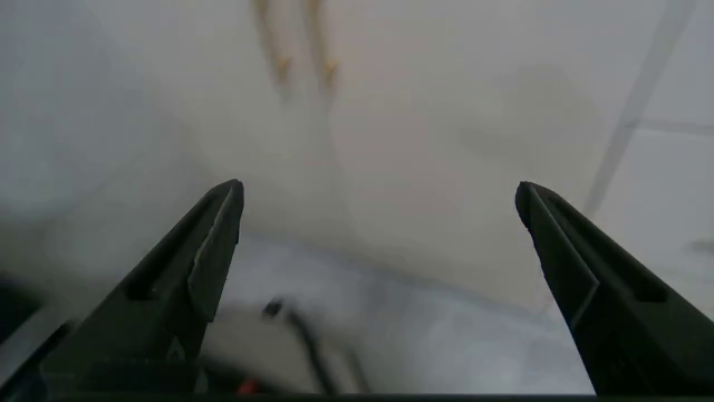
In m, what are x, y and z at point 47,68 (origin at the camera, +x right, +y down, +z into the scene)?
(-0.509, -0.218, 0.595)

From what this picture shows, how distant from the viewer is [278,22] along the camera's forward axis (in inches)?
18.82

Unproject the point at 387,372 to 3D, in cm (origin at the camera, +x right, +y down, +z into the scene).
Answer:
(6.3, 35.2, 75.1)

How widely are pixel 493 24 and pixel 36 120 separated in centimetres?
70.7

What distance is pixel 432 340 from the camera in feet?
2.511

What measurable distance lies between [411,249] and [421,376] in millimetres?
258

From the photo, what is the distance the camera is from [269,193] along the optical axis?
0.816 m

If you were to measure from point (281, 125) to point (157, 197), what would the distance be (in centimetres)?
39.0

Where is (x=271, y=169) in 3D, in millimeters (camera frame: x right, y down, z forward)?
(-172, -64, 738)

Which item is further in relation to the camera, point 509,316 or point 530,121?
point 509,316

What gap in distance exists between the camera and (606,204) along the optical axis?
1.463 ft

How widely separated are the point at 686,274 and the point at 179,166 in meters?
0.933

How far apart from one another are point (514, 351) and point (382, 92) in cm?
56.3

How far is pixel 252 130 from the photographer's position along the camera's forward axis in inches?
26.33

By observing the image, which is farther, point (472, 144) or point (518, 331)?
point (518, 331)

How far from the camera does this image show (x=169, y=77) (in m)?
0.667

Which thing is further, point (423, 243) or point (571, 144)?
point (423, 243)

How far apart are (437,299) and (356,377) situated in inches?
9.48

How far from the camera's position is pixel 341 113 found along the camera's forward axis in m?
0.541

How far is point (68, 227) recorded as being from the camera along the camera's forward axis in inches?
26.84

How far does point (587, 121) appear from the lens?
0.388 meters
